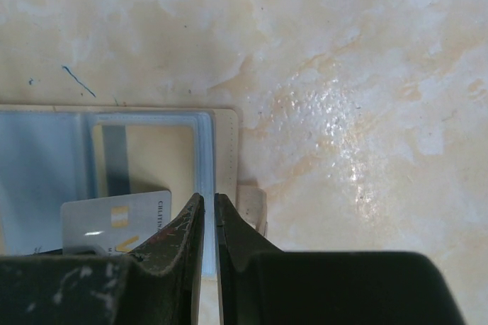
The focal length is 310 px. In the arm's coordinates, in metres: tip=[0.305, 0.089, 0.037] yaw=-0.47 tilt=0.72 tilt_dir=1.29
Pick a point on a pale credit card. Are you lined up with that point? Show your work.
Pale credit card: at (108, 224)
Going straight down, the gripper lands at: (216, 188)
Gap right in the image ≈ -0.049 m
Gap up in the image ≈ -0.014 m
Image right, in the arm's axes = (cos(yaw), sin(yaw)) = (cos(-0.47), sin(-0.47)) = (0.892, -0.453)
Image up, in the arm's axes = (-sin(yaw), cos(yaw)) = (0.453, 0.892)
Move = gap right × image right + gap up × image up = -0.049 × (0.892, -0.453) + (-0.014) × (0.453, 0.892) = (-0.050, 0.010) m
New position = tip + move = (0.305, 0.089) + (-0.050, 0.010) = (0.255, 0.099) m
Length of the move = √((-0.050)² + 0.010²) = 0.051 m
Lined up (within 0.02 m)? 0.051 ≥ 0.02, so no
